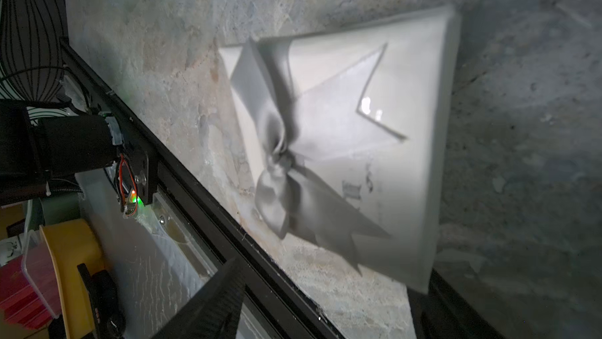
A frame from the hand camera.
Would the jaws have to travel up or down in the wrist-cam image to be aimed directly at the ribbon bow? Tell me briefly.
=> Move the hand up.
